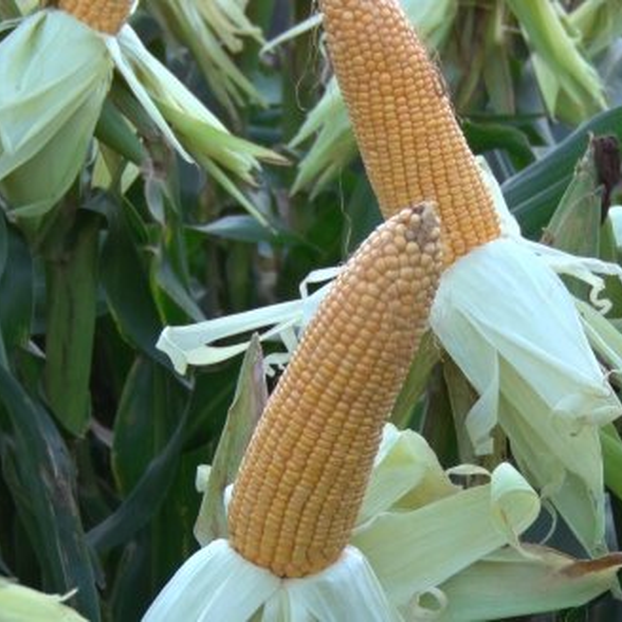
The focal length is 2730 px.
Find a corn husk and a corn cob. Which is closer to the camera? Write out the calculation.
Corn husk: pixel (67, 109), depth ≈ 158.4 cm
Corn cob: pixel (336, 404), depth ≈ 120.0 cm
Depths: 120.0 < 158.4
Closer: corn cob
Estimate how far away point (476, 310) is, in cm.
134.7
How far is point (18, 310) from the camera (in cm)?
165.4
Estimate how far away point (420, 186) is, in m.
1.355
